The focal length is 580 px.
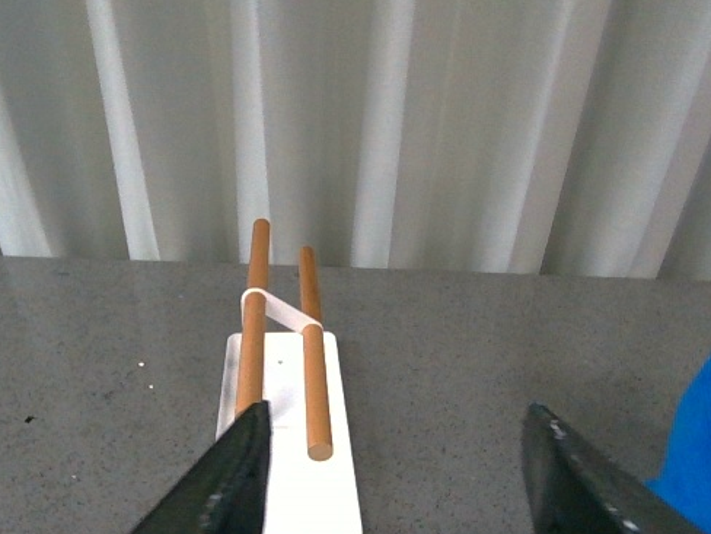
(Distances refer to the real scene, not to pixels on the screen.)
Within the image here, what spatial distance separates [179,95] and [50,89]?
0.147 meters

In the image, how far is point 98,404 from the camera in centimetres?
48.9

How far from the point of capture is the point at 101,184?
2.350ft

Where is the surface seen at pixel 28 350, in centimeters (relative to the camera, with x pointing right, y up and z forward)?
(-31.9, -8.2, 55.0)

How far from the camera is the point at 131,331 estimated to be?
589 mm

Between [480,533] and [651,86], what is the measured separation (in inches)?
20.32

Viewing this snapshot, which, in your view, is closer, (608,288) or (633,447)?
(633,447)

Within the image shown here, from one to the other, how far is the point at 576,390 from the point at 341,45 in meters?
0.426

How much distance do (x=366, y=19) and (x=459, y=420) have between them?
0.412 metres

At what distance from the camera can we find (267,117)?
0.635 metres

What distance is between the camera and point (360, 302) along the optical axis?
2.190ft

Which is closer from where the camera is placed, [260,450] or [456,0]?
[260,450]

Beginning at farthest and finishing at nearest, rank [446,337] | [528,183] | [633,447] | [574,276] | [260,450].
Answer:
[574,276] > [528,183] > [446,337] > [633,447] > [260,450]

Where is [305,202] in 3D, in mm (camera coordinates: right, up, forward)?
(-62, 78, 713)

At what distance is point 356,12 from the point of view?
24.16 inches

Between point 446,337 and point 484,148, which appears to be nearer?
point 446,337

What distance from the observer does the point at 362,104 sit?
2.165 feet

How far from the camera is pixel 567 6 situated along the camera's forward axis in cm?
58.7

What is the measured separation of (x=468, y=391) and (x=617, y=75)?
0.397 meters

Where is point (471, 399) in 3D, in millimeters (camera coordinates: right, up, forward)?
(105, -120, 527)

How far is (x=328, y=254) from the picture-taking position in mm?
771

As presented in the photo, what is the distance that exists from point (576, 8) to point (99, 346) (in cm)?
57.4

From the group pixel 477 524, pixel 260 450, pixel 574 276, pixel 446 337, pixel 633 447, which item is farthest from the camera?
pixel 574 276
